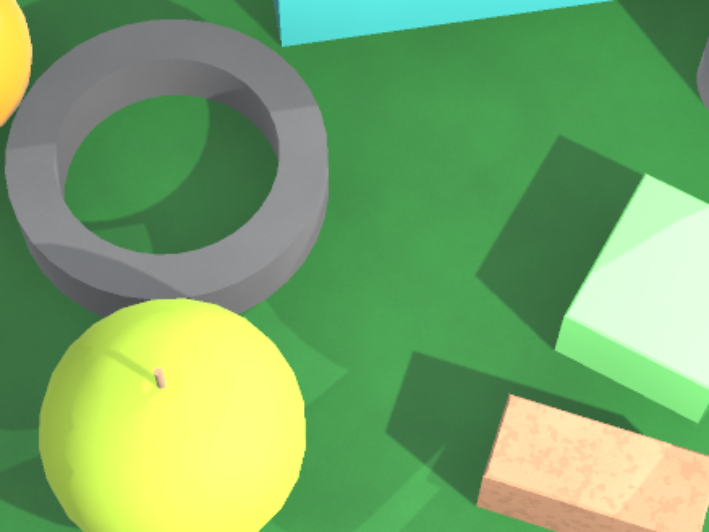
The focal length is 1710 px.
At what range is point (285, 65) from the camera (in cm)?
59.4

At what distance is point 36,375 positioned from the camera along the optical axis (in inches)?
22.40

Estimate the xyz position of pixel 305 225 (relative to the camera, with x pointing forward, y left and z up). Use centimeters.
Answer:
(56.7, 1.6, 1.3)

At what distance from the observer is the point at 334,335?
1.889 ft

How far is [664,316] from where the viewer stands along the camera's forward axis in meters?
0.547

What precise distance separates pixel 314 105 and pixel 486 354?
0.104 meters

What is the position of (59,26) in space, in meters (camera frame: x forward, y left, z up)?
(0.629, 0.108, 0.088)

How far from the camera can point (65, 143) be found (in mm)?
593

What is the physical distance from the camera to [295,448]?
1.667 ft

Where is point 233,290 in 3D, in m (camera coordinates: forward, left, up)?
(0.561, 0.040, -0.008)

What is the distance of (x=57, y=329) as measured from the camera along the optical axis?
0.576 metres

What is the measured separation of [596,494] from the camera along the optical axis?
52.0 centimetres

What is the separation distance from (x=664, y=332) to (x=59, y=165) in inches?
8.37

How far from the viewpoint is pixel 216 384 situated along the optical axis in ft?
1.608

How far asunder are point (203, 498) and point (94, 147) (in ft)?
0.555
